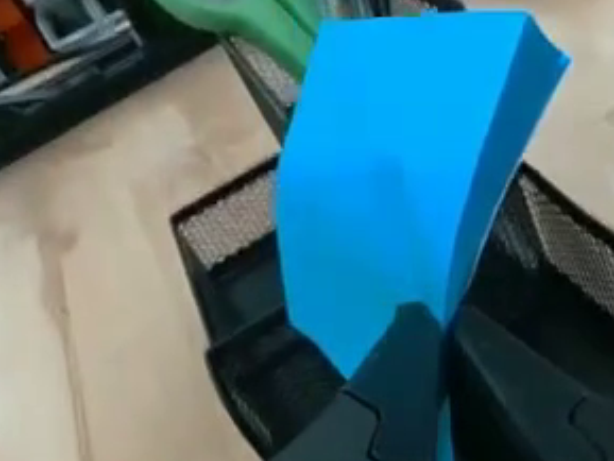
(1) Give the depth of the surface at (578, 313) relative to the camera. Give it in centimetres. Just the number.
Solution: 20.0
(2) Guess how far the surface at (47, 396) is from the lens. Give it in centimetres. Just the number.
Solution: 29.0
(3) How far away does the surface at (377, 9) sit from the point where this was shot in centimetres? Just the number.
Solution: 20.1
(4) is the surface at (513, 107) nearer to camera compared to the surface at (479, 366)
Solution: no
